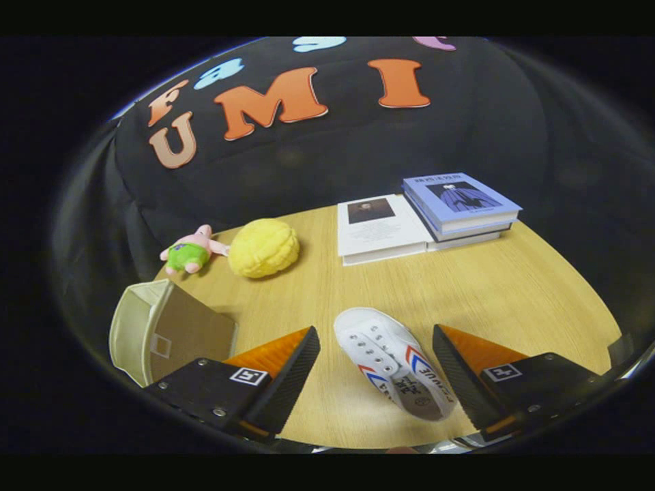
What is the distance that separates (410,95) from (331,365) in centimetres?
80.2

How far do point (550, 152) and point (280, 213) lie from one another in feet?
3.818

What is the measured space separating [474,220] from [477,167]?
1.764ft

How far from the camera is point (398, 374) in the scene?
17.9 cm

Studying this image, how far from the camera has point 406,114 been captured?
56.1cm

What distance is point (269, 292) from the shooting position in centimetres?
41.3

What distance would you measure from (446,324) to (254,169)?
0.770 meters

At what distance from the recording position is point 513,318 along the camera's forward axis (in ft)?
0.703

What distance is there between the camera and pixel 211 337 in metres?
0.285

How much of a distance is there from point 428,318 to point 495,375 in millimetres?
235

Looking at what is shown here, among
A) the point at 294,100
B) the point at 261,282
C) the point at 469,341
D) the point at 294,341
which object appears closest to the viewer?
the point at 469,341

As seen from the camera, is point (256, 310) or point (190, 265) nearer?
point (256, 310)

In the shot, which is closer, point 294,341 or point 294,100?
point 294,341

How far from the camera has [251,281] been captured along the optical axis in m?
0.458

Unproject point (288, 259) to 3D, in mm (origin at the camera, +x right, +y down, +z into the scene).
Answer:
(-77, 31, 435)

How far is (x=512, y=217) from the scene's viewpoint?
0.289 metres

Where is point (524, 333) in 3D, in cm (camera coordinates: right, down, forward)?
(25.4, 13.7, 18.7)

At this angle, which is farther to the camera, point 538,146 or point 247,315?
point 538,146

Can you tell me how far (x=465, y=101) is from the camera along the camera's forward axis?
48.5 cm

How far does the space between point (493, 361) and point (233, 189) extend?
35.10 inches

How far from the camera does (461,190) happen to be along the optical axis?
39.5cm

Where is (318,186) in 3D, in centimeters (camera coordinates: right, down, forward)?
(-3.6, -23.6, 76.2)

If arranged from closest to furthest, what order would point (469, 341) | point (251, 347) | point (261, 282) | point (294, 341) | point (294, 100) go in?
point (469, 341)
point (294, 341)
point (251, 347)
point (261, 282)
point (294, 100)
